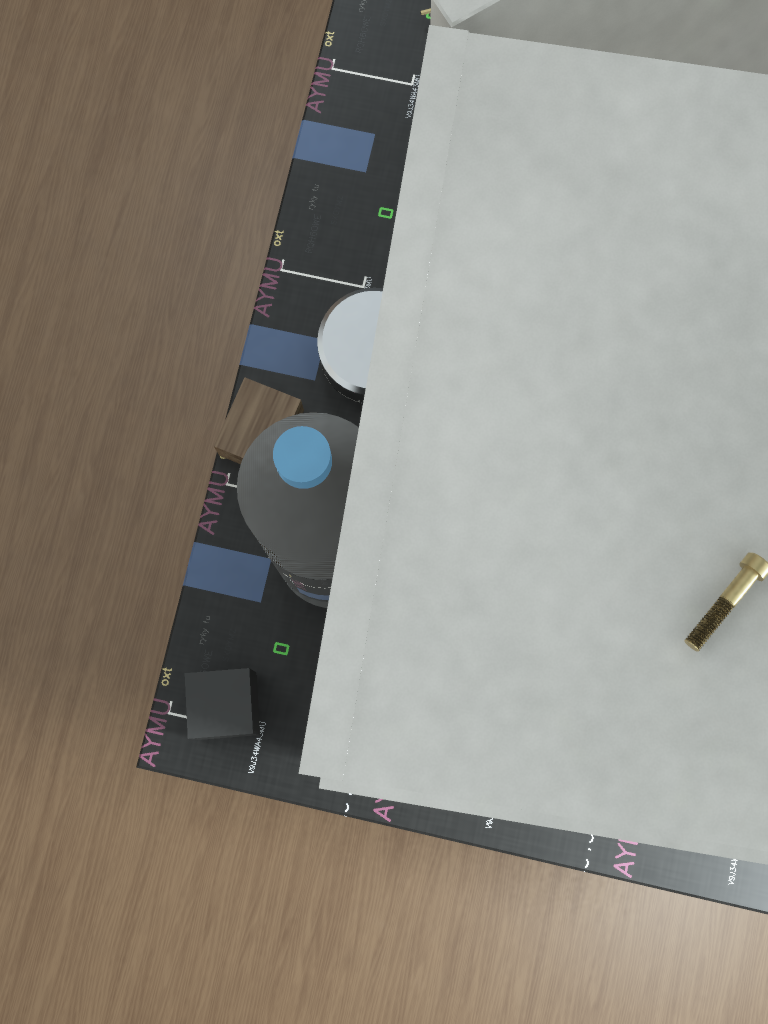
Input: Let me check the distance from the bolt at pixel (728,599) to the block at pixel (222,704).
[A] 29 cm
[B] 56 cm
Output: [B]
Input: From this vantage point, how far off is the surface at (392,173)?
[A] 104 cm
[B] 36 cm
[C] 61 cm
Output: [A]
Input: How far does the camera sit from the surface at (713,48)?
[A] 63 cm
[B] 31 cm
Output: [A]
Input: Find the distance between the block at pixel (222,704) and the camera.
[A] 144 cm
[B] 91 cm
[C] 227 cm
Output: [B]
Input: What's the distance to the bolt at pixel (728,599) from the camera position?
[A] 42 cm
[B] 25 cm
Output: [A]
